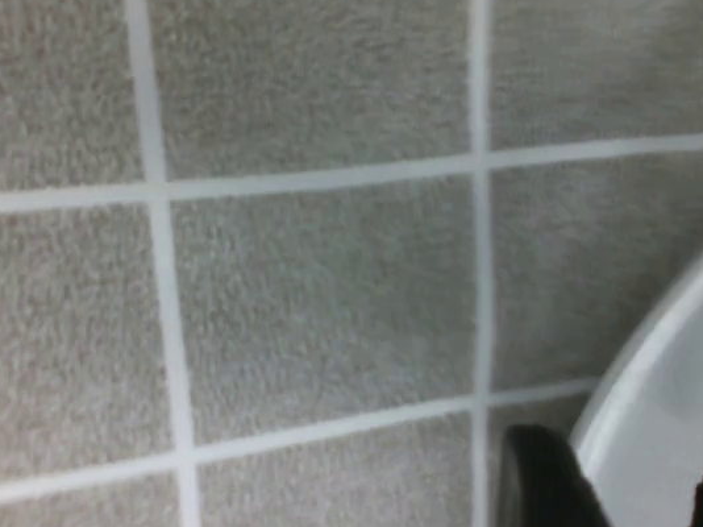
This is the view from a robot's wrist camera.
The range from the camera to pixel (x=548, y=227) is 0.158 m.
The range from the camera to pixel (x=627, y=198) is 0.163 m.
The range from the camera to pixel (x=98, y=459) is 0.134 m.
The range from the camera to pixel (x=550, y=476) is 0.095 m.
